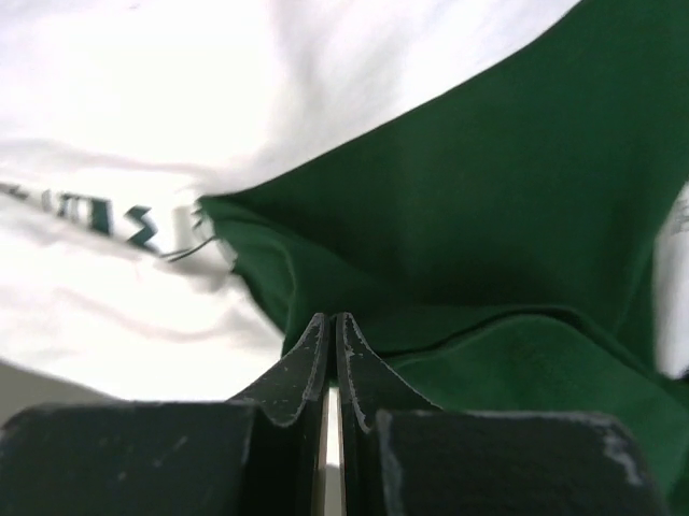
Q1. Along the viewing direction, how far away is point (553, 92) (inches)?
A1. Close to 7.4in.

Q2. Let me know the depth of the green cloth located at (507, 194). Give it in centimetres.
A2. 20.1cm or so.

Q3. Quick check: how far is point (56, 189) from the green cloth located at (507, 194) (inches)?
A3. Around 10.3in, point to point.

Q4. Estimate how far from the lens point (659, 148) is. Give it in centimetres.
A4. The depth is 18.1cm.

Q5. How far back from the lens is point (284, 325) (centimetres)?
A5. The camera is 22.6cm from point (284, 325).

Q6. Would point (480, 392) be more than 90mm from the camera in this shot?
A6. Yes.

